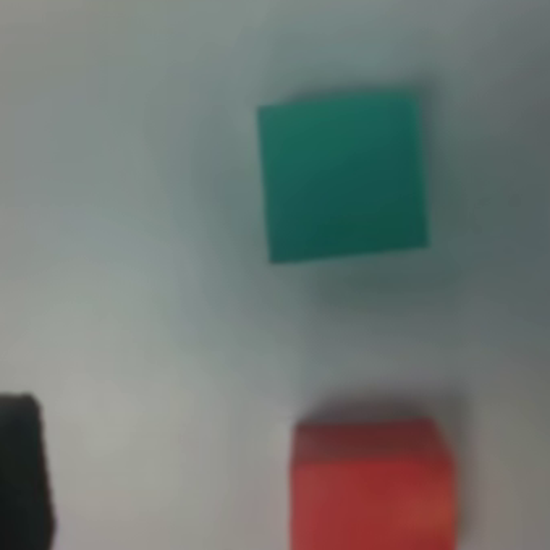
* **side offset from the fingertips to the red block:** 16mm to the right
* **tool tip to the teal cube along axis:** 116mm
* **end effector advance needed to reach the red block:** 87mm
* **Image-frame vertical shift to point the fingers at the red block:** down
